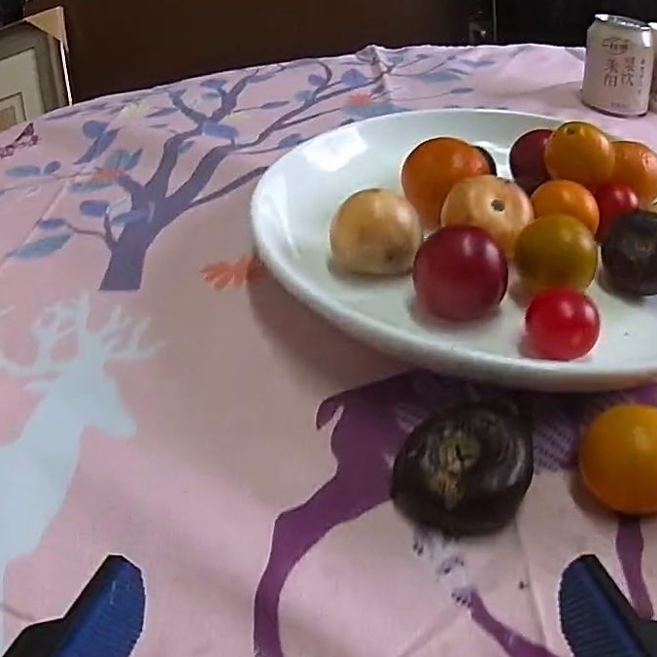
Would moving the can at [620, 50] a bit to the right, as the camera sees it, bring it sideways closer to the dark fruit at [464, 470]?

no

Which vertical rule-of-thirds line is the can at [620, 50] farther from: left or right?

left

If someone said the dark fruit at [464, 470] is nearer the camera than the can at [620, 50], would they be right or wrong?

right

After mirroring the image left-to-right, which would appear higher, the dark fruit at [464, 470] or the can at [620, 50]?

the can

